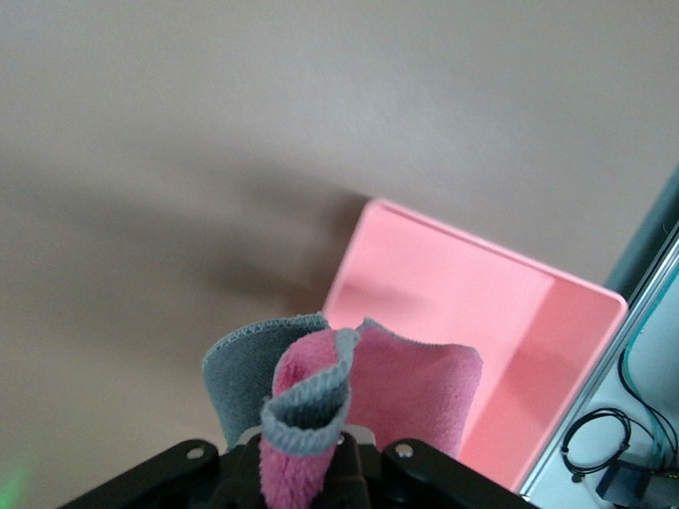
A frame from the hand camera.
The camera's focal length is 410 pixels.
- Range to the point at <465, 242>? [millimeters]
- 436 millimeters.
- camera to the cloth at <361, 398> distance pls
[millimeters]
- 179 millimeters.
- Distance between the cloth at <361, 398> and the point at <465, 242> please
[millimeters]
- 294 millimeters.
- Find the depth of the point at <214, 202>. [millimeters]
- 427 millimeters.
- What's the camera depth reading for the point at <393, 121>? [millimeters]
- 406 millimeters.
